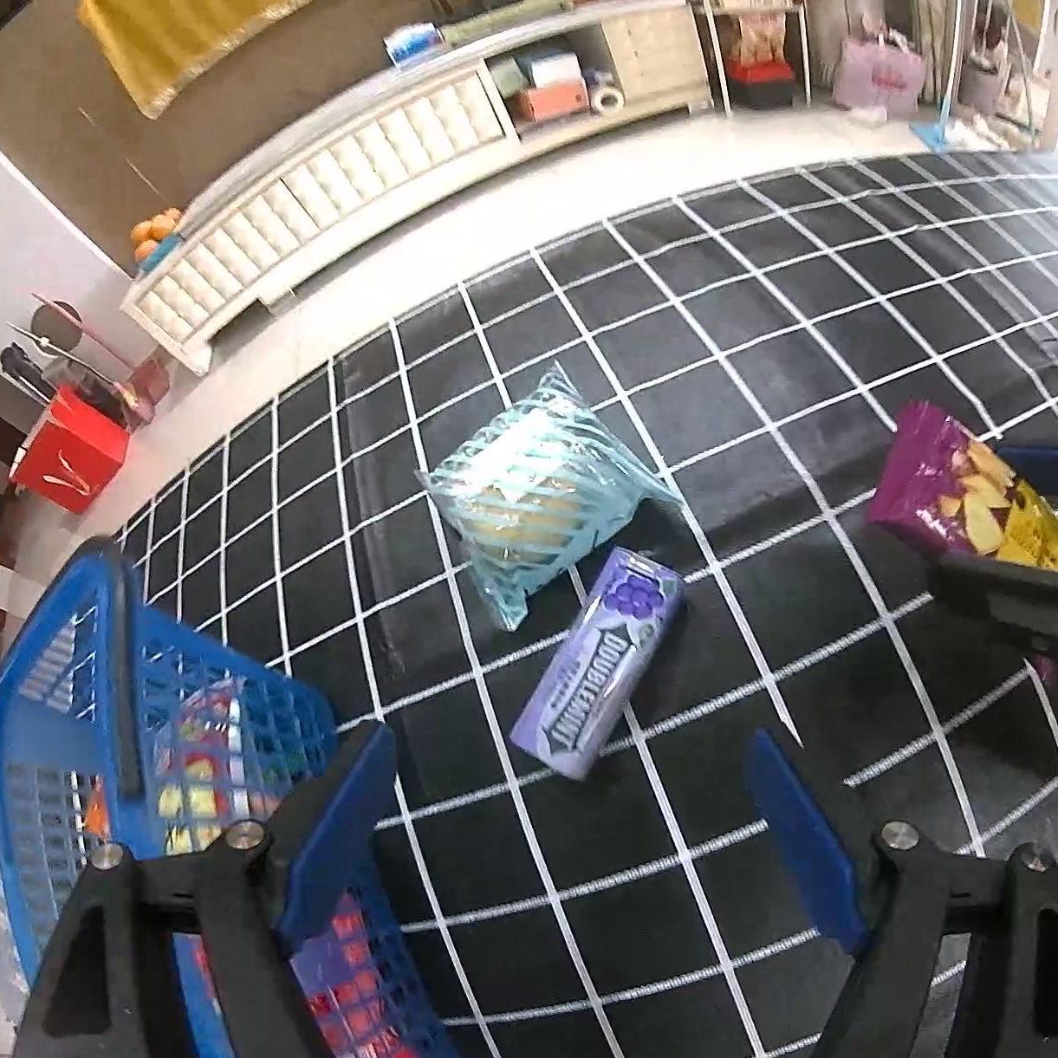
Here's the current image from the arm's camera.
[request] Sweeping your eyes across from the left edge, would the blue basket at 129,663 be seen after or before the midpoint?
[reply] before
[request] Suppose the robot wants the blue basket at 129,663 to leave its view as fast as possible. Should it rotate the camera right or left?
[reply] right
